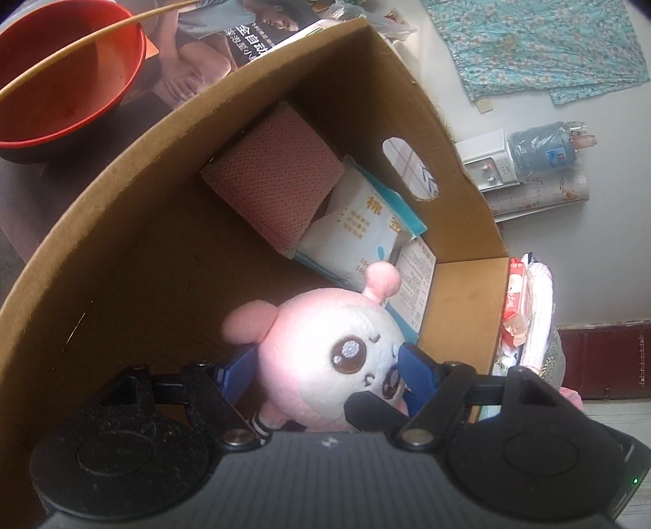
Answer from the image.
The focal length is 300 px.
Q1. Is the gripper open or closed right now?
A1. Open, around the plush toy

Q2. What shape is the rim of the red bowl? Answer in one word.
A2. Round

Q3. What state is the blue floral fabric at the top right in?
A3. Folded, lying flat

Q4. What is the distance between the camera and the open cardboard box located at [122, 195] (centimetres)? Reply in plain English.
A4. Roughly 7.0 cm from the viewpoint.

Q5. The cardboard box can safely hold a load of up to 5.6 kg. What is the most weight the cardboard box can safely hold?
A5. The cardboard box can safely hold up to 5.6 kg.

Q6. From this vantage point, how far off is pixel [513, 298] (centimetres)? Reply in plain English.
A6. Close to 55.8 cm.

